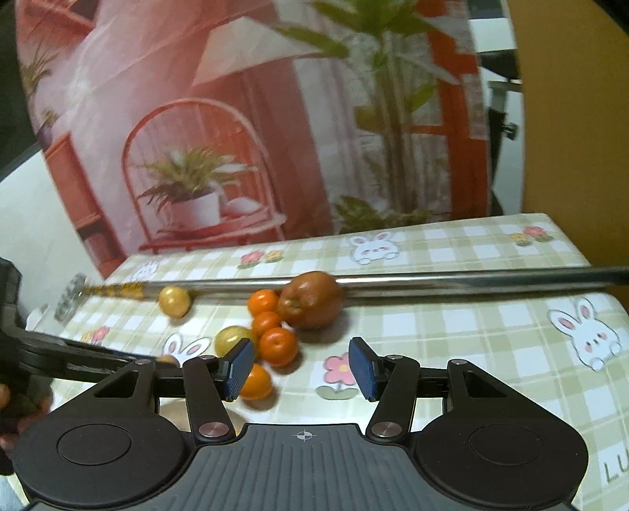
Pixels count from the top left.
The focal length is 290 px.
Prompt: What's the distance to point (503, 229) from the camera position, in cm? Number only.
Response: 38.2

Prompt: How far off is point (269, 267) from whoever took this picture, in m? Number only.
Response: 0.455

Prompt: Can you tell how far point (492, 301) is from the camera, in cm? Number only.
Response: 27.9

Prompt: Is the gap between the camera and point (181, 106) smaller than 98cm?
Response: yes

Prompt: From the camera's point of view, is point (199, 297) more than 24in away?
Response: no

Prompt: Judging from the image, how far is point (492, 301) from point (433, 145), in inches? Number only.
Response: 16.1

